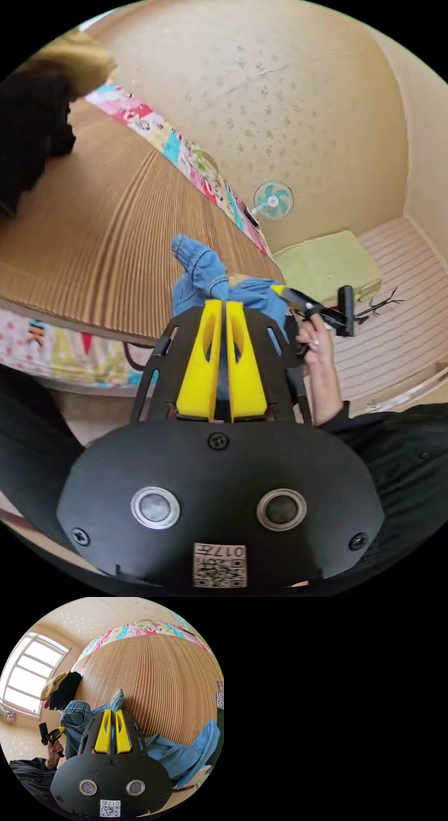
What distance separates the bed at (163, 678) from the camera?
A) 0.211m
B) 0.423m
A) 0.211m
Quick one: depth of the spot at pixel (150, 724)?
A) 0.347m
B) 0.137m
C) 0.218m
C) 0.218m
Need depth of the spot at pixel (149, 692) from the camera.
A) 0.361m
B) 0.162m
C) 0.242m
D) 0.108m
C) 0.242m
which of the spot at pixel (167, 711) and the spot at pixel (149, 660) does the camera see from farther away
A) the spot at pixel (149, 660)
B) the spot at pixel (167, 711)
A) the spot at pixel (149, 660)
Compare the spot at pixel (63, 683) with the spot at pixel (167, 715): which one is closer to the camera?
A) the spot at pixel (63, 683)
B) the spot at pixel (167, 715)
B) the spot at pixel (167, 715)
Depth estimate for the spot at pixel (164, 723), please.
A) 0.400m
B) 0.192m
B) 0.192m
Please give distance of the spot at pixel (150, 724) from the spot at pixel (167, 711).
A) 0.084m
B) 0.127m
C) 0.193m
A) 0.084m
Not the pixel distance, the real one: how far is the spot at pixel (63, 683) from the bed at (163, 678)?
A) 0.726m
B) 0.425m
A) 0.726m
